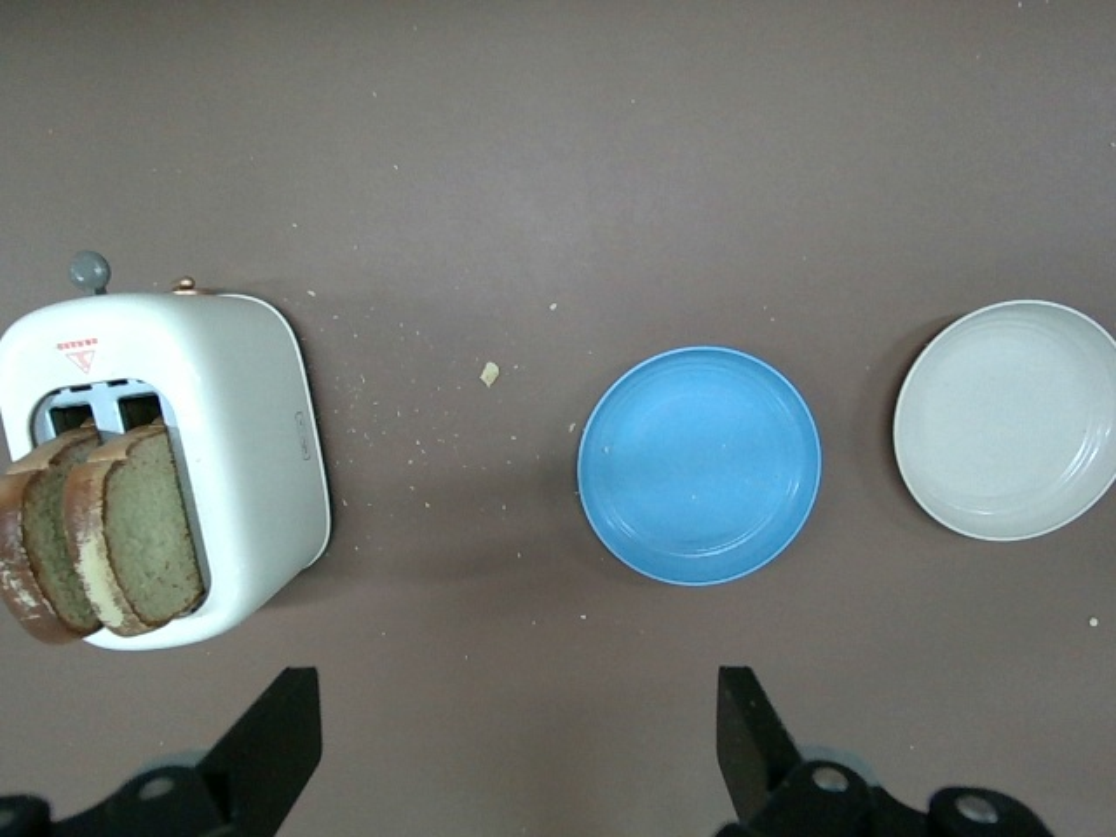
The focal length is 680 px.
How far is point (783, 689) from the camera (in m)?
0.60
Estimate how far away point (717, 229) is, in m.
0.54
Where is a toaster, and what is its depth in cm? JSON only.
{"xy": [192, 358], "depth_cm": 40.0}
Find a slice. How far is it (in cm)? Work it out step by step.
Pixel: (126, 510)
Edges: (108, 442), (151, 627)
Size in pixels = sqrt((151 - 108)^2 + (627 - 442)^2) = 190 px
Actual size ≈ 10.5 cm
Depth = focal length * actual size / size in pixels = 680 * 10.5 / 190 = 37.6 cm
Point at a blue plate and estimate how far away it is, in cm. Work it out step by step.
Pixel: (700, 461)
Edges: (579, 466), (820, 466)
Size in pixels = 820 - 579 = 241 px
Actual size ≈ 19.6 cm
Depth = focal length * actual size / size in pixels = 680 * 19.6 / 241 = 55.3 cm
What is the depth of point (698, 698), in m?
0.60
